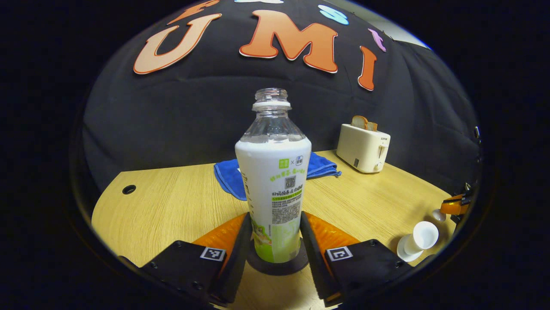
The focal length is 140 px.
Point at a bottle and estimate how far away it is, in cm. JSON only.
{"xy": [273, 145], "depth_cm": 8.9}
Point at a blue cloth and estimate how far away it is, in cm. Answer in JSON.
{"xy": [321, 168], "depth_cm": 42.6}
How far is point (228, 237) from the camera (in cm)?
9.2
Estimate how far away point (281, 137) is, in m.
0.093
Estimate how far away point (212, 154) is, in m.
0.441
